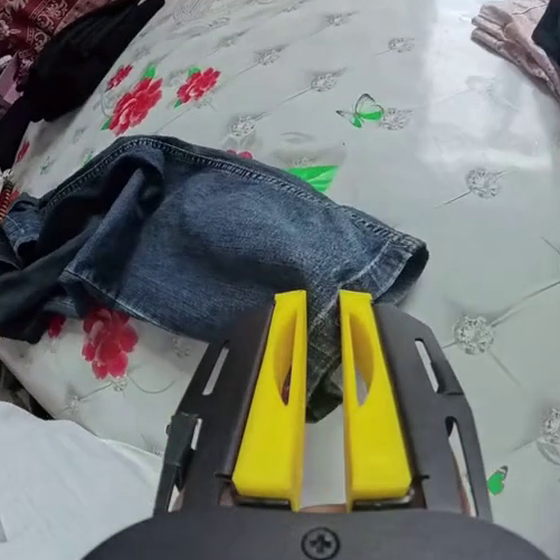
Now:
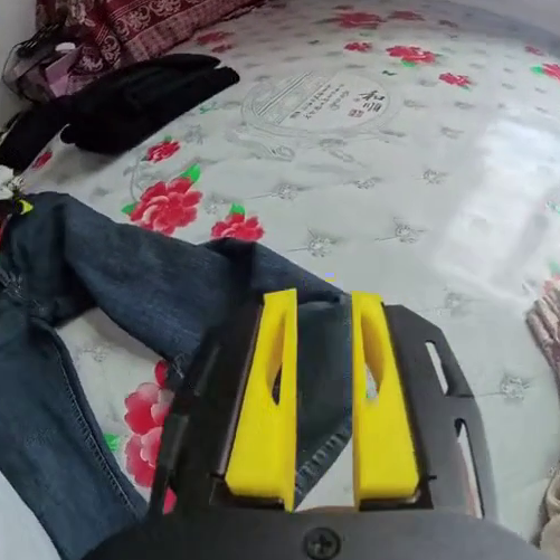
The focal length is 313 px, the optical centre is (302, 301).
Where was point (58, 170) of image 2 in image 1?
[39, 145]
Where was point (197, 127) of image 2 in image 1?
[142, 47]
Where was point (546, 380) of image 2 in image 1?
[515, 74]
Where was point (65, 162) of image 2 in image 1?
[43, 137]
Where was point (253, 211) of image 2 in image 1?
[207, 65]
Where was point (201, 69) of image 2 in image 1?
[128, 7]
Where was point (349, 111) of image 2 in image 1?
out of view
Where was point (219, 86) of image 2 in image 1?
[149, 14]
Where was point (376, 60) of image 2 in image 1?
out of view
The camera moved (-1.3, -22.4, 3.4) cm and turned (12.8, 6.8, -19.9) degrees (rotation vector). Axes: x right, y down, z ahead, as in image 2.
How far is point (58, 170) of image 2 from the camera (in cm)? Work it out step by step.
In image 1: (39, 145)
Lens distortion: too large to triangulate
Depth by eye ≈ 71.7 cm
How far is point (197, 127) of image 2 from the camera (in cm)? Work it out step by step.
In image 1: (142, 47)
Lens distortion: too large to triangulate
Depth by eye ≈ 68.3 cm
